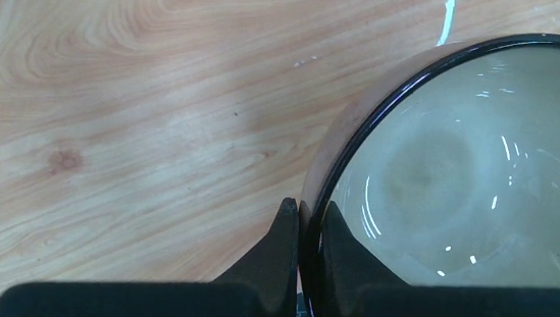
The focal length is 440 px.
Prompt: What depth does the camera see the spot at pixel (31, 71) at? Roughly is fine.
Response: 22 centimetres.

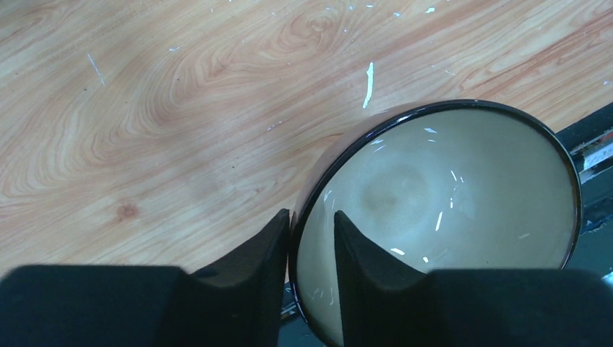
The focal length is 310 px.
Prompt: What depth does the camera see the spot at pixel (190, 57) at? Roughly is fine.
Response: 22 centimetres.

